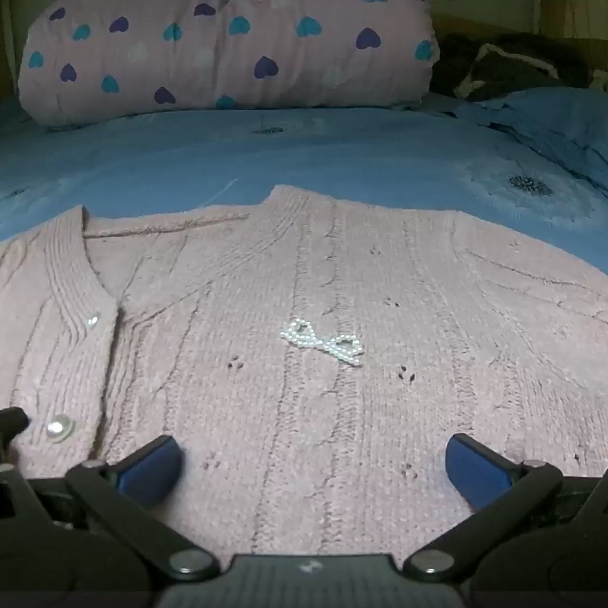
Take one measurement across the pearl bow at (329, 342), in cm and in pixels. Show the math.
Actual size ~ 3.8 cm
Edges: (287, 327), (362, 354)
Size in pixels = sqrt((362 - 287)**2 + (354 - 327)**2) = 80 px
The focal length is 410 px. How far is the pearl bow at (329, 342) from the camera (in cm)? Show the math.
Distance = focal length * actual size / size in pixels = 410 * 3.8 / 80 = 19.5 cm
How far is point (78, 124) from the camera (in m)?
0.72
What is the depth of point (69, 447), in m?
0.14
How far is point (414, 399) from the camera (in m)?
0.16
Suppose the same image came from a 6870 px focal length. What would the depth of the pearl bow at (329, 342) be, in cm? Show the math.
Distance = focal length * actual size / size in pixels = 6870 * 3.8 / 80 = 326.3 cm
